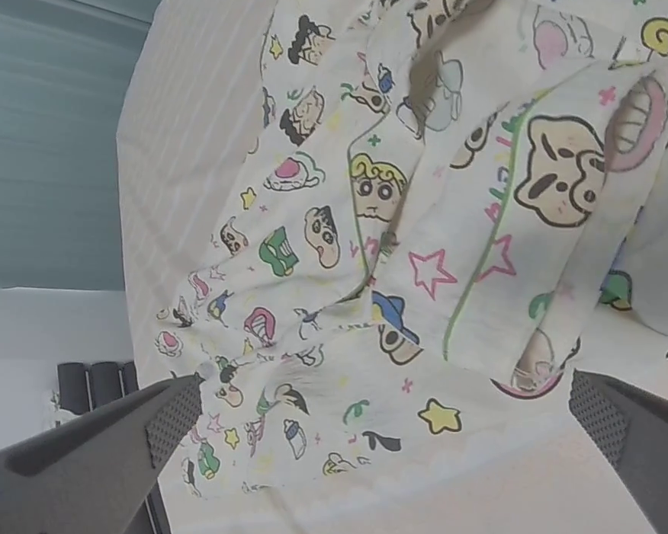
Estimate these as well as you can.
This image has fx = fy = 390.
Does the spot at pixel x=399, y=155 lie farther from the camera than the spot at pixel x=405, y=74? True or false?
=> True
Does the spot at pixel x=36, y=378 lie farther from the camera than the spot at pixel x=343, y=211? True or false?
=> True
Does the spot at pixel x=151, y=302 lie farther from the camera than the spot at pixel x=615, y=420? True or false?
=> True
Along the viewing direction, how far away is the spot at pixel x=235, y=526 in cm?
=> Maybe 42.7 centimetres.
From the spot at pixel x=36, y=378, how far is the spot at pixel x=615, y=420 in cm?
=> About 246.5 centimetres.
